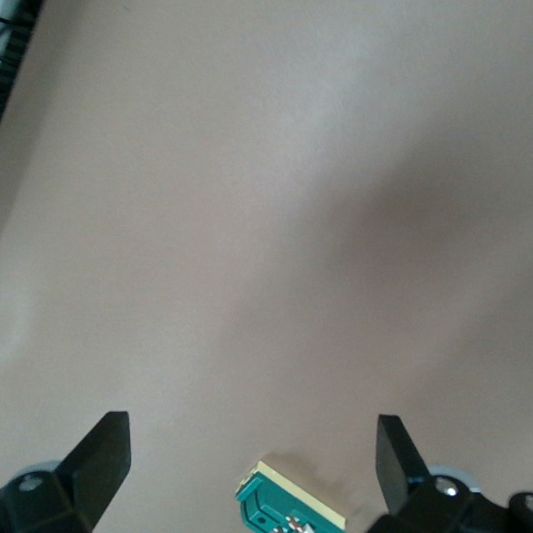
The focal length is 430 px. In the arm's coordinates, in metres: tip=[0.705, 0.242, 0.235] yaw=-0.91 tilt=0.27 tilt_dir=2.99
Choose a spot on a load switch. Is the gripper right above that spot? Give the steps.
Load switch: at (289, 506)
Spot straight below the gripper: (323, 257)
Offset right in the picture ≈ -0.028 m
Offset up in the picture ≈ -0.267 m
Picture right, in the arm's axes = (cos(yaw), sin(yaw)) = (cos(-0.91), sin(-0.91)) = (0.614, -0.790)
Picture up, in the arm's axes = (-sin(yaw), cos(yaw)) = (0.790, 0.614)
Move = offset right × picture right + offset up × picture up = -0.028 × (0.614, -0.790) + (-0.267) × (0.790, 0.614) = (-0.228, -0.142) m
Target = tip + move = (0.705, 0.242) + (-0.228, -0.142) = (0.477, 0.100) m
Distance to move = √((-0.228)² + (-0.142)²) = 0.269 m
Lined up (within 0.02 m)? 0.269 ≥ 0.02, so no
